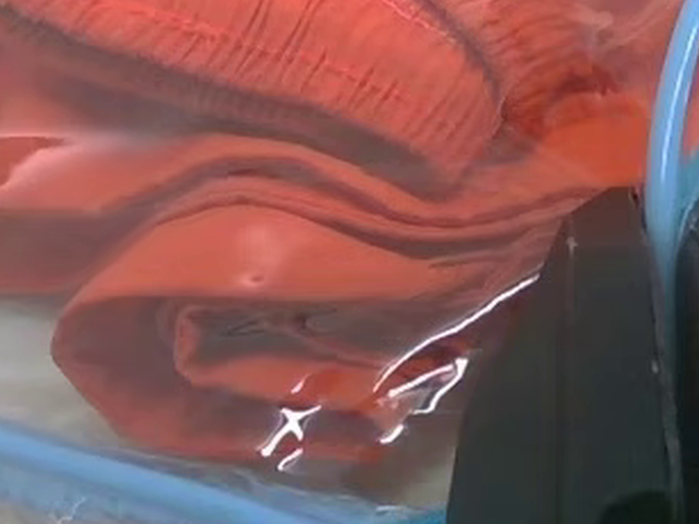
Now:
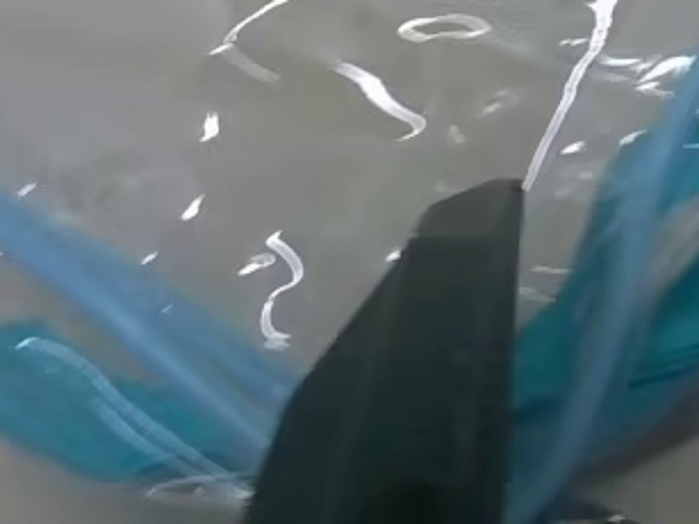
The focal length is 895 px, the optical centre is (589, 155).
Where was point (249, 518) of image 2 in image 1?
on the gripper
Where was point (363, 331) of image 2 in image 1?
on the gripper
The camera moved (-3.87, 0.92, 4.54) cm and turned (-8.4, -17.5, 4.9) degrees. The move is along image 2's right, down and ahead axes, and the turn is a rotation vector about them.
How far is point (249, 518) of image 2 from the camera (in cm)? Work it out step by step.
Same point in image 1: it moves with the camera, so can't triangulate
Estimated depth ~ 6.2 cm
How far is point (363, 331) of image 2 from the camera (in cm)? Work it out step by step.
Same point in image 1: it moves with the camera, so can't triangulate
Estimated depth ~ 7.1 cm
